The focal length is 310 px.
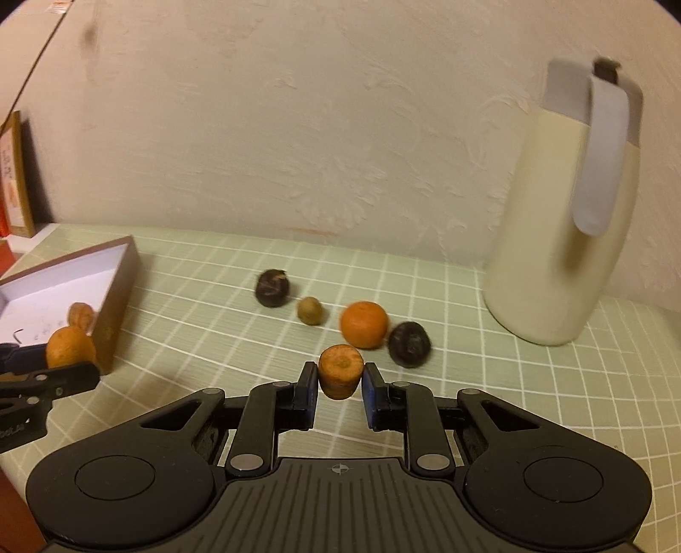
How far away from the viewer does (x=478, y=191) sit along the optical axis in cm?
33.6

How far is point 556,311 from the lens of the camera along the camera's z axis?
0.24 m

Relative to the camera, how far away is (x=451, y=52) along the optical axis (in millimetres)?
247

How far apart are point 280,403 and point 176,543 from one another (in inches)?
2.41

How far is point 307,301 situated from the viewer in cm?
29.5

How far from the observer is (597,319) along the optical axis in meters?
0.29

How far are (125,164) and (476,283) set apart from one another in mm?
586

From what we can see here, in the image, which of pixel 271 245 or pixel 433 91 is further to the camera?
pixel 271 245

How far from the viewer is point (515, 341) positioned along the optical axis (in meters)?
0.28

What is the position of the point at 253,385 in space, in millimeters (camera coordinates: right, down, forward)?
(-68, 77, 255)

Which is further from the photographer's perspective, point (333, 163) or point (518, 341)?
point (333, 163)

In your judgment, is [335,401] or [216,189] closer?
[335,401]

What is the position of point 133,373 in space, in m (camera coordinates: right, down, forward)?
(-0.193, 0.077, 0.257)

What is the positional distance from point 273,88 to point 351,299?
0.27 m

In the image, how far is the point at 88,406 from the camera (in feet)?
0.73

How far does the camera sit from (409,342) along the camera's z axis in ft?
0.84

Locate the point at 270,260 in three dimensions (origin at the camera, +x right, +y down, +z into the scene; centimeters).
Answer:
(-7.9, -4.1, 39.0)

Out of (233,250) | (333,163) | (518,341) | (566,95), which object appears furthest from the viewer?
(233,250)

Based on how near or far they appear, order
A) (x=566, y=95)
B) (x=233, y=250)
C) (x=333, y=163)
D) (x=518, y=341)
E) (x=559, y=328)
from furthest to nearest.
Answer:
1. (x=233, y=250)
2. (x=333, y=163)
3. (x=518, y=341)
4. (x=559, y=328)
5. (x=566, y=95)

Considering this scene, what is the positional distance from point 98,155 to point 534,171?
0.68 m

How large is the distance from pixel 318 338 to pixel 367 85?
0.28 m

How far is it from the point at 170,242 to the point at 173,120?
0.618ft

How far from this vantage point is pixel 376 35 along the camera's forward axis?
10.12 inches
